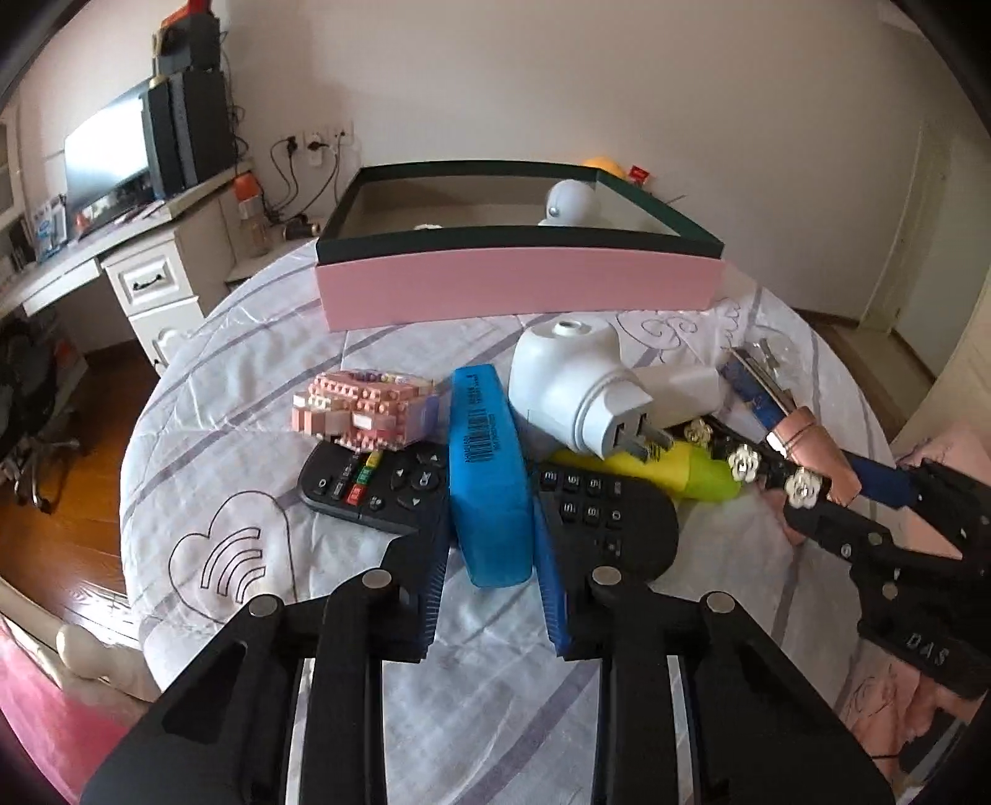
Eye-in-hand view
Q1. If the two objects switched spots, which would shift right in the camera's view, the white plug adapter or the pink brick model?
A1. the pink brick model

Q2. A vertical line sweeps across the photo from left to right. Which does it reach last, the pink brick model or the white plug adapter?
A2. the white plug adapter

